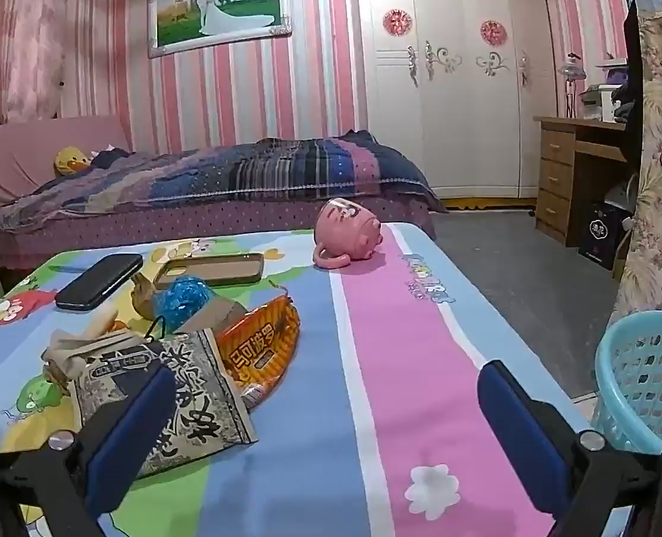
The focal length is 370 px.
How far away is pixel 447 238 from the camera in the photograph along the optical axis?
2.08m

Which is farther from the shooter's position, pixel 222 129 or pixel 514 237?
pixel 222 129

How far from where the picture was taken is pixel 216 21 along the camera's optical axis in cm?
260.5

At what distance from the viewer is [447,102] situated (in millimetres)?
2378

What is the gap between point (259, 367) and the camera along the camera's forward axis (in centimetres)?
29.0

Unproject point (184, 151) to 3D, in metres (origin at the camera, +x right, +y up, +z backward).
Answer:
(-1.246, 0.985, -2.834)

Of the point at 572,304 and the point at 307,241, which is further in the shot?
the point at 572,304

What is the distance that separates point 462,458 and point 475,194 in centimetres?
271.4

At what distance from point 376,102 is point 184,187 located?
65.38 inches

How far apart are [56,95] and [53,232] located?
159.4cm

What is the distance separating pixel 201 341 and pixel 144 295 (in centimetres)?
15.2

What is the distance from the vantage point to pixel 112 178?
1.63 meters

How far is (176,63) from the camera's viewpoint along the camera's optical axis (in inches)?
108.02

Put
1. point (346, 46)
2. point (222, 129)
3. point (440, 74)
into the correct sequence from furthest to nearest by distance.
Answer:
point (222, 129) > point (346, 46) > point (440, 74)

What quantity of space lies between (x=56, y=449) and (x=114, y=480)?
15mm

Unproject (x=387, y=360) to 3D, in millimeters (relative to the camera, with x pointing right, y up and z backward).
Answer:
(48, -78, -303)

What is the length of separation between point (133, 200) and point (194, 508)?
1.33 m

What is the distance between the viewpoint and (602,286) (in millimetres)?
1361

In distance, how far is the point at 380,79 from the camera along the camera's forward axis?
91.55 inches

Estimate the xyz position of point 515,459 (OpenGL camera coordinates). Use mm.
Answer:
(48, -50, -78)

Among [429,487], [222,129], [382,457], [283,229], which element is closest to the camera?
[429,487]

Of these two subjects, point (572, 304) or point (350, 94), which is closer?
point (572, 304)

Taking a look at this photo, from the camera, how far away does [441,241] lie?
2.04m
